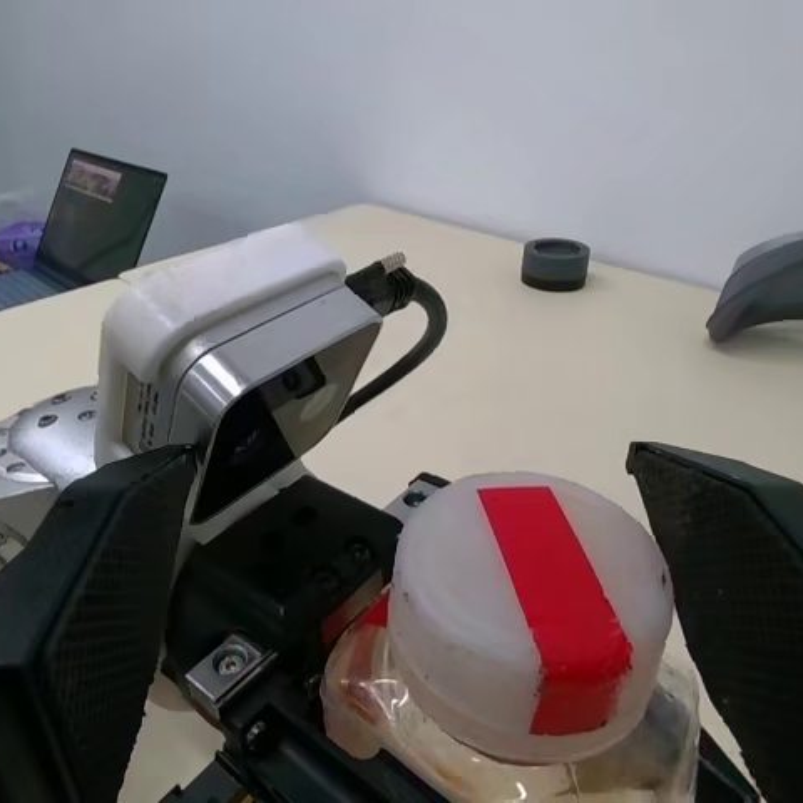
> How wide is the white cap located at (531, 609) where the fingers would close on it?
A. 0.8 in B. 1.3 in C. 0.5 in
B
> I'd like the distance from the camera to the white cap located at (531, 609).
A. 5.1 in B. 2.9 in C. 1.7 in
B
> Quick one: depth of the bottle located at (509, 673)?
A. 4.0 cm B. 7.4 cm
B
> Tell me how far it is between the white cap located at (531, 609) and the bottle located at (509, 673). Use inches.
0.3 in.
